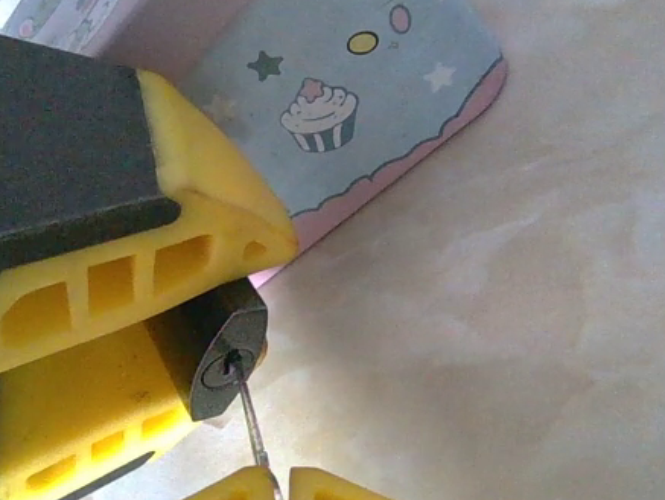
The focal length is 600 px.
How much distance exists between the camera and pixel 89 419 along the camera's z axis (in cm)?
10.5

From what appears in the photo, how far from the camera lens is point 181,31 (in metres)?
0.11

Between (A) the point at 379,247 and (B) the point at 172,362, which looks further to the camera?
(A) the point at 379,247

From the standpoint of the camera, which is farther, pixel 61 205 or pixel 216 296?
pixel 216 296

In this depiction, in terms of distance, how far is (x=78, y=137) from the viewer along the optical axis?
8.5 centimetres

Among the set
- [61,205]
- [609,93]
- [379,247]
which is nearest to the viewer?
[61,205]

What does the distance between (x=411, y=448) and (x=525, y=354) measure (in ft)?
0.09

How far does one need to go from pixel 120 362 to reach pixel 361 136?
0.07 metres

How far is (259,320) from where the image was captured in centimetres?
10.9

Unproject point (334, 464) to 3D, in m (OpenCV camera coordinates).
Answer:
(0.000, 0.046, 0.128)

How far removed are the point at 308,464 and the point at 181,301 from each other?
0.06 meters

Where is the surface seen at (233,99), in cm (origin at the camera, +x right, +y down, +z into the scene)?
(-2.1, -3.1, 12.4)

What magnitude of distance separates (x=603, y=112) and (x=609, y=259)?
0.03 m

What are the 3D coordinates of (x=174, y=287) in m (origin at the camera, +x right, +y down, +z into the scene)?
(-0.026, 0.006, 0.095)

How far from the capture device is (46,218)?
72mm

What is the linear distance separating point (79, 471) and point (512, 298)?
90 millimetres

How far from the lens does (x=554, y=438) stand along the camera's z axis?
0.10 meters

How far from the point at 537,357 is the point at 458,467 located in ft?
0.08

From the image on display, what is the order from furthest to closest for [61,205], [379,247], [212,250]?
[379,247] → [212,250] → [61,205]

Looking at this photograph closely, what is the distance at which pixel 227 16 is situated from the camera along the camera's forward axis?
112 mm

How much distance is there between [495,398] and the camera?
0.366ft

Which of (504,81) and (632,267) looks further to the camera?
(504,81)

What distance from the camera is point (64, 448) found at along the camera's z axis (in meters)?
0.10
